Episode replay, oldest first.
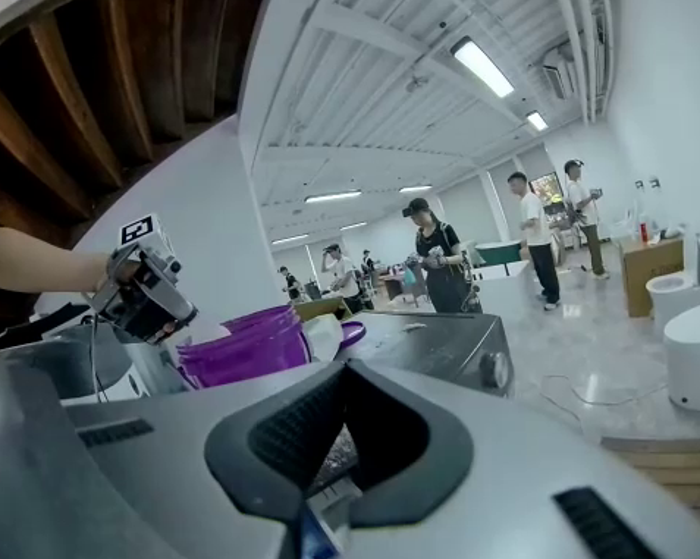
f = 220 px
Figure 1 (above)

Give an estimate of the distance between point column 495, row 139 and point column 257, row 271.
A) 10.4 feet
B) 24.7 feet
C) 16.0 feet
C) 16.0 feet
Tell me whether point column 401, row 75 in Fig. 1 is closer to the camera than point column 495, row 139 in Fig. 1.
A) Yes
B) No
A) Yes
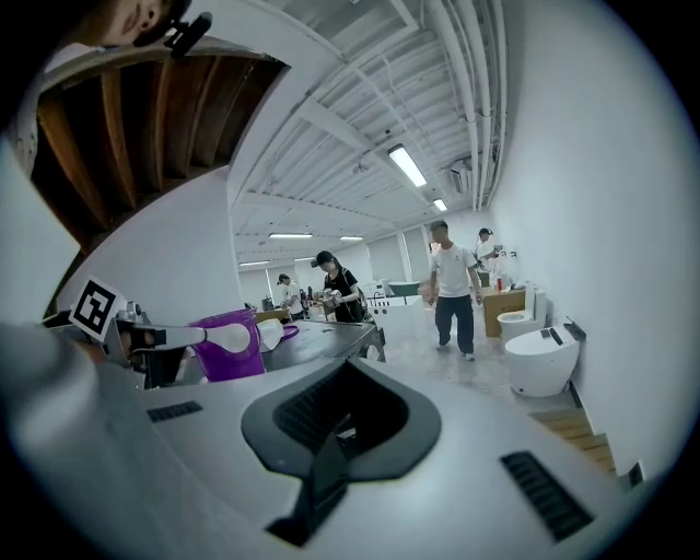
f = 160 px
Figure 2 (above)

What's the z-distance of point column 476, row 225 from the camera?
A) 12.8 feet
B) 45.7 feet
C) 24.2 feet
A) 12.8 feet
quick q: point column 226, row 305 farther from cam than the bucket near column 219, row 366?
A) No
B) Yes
B) Yes
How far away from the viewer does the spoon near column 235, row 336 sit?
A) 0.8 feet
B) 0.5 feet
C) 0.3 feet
A) 0.8 feet
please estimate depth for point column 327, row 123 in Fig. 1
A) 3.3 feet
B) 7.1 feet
B) 7.1 feet
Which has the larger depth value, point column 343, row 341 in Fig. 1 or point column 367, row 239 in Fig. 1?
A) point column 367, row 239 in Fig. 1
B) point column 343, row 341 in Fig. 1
A) point column 367, row 239 in Fig. 1
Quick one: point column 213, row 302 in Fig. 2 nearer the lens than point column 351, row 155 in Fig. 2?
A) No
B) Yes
B) Yes
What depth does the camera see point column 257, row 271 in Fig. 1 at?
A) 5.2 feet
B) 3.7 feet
A) 5.2 feet
